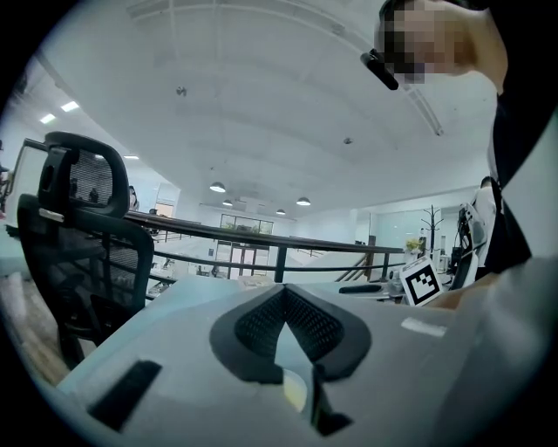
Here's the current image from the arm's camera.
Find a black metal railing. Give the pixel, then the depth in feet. 279,254, 3.1 feet
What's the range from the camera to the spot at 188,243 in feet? 16.2 feet
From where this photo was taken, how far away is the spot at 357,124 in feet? 7.7 feet
